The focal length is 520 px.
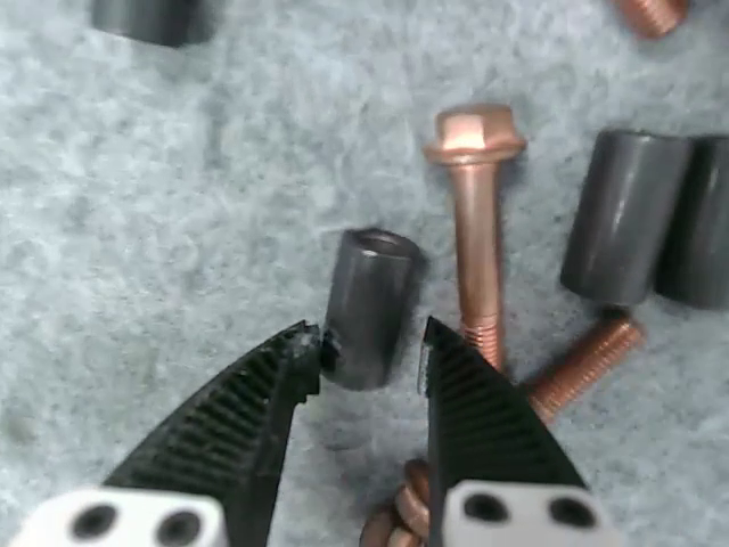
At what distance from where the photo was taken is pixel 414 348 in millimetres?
133

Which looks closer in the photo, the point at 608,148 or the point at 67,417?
the point at 608,148

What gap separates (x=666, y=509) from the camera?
0.462 feet

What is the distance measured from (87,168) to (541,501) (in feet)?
0.386

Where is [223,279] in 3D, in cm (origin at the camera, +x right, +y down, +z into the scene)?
(-3.5, 0.3, 13.2)

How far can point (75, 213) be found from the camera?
12.8 cm

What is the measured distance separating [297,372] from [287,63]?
68mm

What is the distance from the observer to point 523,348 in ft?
0.415

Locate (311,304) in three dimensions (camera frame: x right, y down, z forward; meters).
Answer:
(-0.012, 0.010, 0.132)

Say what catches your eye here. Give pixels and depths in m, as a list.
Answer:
- grey tabletop (136, 228): 0.129 m
- copper bolt (473, 228): 0.112 m
- dark sleeve (368, 300): 0.115 m

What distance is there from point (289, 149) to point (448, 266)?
46 millimetres

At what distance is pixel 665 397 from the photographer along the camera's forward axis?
0.128m

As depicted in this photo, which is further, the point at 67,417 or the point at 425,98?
the point at 67,417

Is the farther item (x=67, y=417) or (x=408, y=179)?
(x=67, y=417)

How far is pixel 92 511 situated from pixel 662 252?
11.5 cm

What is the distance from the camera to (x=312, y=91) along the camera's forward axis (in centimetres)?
11.4

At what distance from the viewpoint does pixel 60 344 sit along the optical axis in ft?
0.467

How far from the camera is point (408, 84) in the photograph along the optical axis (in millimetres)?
111
